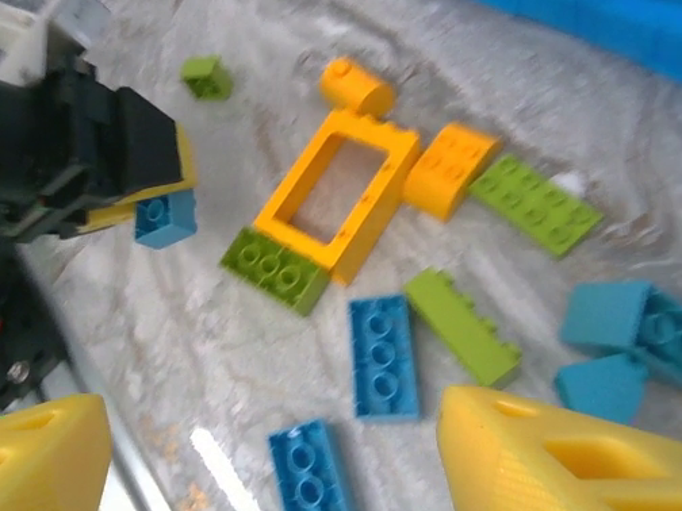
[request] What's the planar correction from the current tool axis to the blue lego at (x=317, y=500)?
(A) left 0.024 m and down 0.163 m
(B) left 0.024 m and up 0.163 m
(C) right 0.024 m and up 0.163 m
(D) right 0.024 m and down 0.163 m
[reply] D
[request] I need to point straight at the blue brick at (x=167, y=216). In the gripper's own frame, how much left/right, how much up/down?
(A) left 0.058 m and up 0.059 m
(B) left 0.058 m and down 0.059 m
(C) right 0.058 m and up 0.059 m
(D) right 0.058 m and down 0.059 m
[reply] B
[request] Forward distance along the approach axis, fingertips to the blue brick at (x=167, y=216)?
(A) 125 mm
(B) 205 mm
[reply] B
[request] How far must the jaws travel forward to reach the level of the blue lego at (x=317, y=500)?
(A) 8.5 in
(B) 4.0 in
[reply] B
